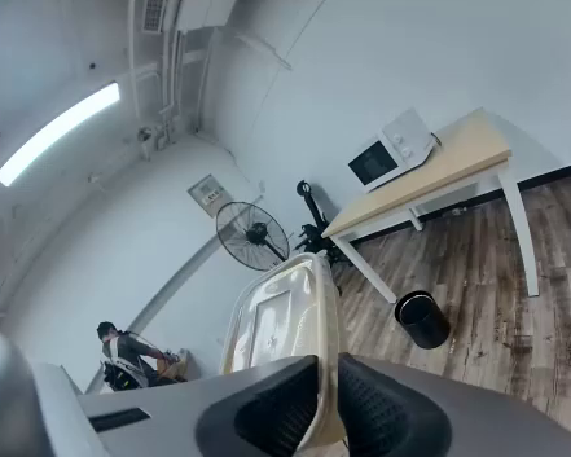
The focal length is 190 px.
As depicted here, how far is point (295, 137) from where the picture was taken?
7.538 feet

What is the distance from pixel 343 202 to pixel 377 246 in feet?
2.303

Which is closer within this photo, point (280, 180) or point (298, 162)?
point (298, 162)

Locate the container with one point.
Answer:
[279, 319]

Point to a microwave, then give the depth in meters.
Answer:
(390,153), 0.899 meters

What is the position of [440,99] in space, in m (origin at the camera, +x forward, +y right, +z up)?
(1.094, 1.100, 1.042)

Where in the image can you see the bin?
(422, 319)

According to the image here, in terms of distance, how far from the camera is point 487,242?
0.945 m

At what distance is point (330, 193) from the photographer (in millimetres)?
2489

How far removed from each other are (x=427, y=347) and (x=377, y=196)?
0.901 meters

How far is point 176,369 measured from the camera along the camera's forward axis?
1.681m

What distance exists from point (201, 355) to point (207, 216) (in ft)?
6.469

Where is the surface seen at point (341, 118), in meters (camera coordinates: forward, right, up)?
(1.791, 0.502, 1.094)

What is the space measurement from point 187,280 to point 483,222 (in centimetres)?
343.0

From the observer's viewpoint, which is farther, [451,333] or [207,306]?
[207,306]

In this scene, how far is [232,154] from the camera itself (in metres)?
3.308

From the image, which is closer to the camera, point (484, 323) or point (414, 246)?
point (484, 323)

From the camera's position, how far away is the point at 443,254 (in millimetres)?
1235

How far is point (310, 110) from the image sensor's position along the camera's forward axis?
1.958 meters

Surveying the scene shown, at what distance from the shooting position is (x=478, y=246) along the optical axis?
99.5 cm
